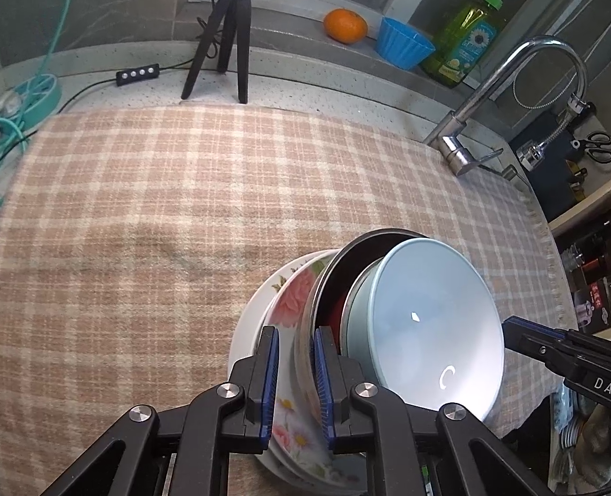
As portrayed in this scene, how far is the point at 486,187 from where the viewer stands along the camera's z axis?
45.7 centimetres

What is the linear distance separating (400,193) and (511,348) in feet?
0.773

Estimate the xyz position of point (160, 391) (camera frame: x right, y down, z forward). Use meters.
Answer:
(-0.105, 0.104, 0.173)

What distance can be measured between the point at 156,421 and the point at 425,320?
0.141 meters

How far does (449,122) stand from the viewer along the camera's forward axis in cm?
38.7

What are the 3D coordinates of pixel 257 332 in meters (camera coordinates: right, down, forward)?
(-0.033, 0.058, 0.191)

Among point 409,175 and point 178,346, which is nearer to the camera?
point 178,346

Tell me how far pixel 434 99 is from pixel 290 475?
650 millimetres

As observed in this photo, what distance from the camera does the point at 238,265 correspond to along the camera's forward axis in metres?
0.236

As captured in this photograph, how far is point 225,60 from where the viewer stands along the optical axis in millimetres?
365

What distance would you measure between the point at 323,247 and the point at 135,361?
0.191m

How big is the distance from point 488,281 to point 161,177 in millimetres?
423

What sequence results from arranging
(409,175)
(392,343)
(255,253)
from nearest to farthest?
1. (392,343)
2. (255,253)
3. (409,175)

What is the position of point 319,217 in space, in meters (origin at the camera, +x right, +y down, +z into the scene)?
(0.013, -0.029, 0.282)

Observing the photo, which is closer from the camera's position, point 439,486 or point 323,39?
point 439,486

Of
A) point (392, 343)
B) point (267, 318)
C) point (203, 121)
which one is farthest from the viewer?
point (203, 121)

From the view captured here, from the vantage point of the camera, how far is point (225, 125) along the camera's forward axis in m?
0.302

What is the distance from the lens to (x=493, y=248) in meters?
0.384

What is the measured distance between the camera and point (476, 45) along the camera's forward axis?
15.13 inches

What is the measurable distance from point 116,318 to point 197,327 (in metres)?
0.066

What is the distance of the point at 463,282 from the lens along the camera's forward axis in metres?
0.159

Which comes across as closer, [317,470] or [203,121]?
[317,470]

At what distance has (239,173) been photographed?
275 millimetres
